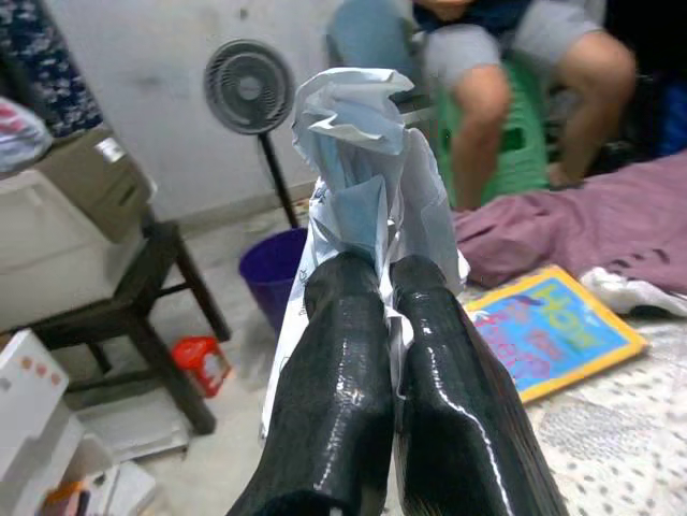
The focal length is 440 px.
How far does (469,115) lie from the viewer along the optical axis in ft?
3.48

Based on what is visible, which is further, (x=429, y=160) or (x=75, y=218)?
(x=75, y=218)

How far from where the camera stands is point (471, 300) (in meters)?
0.62

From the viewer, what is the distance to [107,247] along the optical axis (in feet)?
2.74

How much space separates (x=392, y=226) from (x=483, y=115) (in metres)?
1.03

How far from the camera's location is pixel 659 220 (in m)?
0.68

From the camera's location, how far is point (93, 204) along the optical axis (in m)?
0.81

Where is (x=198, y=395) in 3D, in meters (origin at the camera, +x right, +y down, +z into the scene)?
(-0.335, 0.330, 1.020)

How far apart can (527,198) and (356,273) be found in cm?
68.6

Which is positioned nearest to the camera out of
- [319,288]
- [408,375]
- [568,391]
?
[408,375]

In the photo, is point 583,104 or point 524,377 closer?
point 524,377

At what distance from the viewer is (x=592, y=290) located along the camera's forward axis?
1.876 feet

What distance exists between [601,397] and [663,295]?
0.540 feet

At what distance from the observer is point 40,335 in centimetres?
86.5

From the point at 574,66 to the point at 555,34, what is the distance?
10.5 centimetres

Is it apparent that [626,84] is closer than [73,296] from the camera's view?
No

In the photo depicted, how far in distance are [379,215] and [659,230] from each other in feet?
2.42

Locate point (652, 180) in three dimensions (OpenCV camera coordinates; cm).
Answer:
(56.5, -13.3, 79.6)

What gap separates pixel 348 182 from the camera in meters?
0.10

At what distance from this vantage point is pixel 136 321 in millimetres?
874

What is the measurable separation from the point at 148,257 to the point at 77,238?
206 millimetres

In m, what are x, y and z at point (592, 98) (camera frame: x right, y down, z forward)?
(0.603, -0.373, 1.053)

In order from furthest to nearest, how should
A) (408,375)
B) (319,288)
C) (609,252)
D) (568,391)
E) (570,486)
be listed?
(609,252) > (568,391) > (570,486) > (319,288) > (408,375)
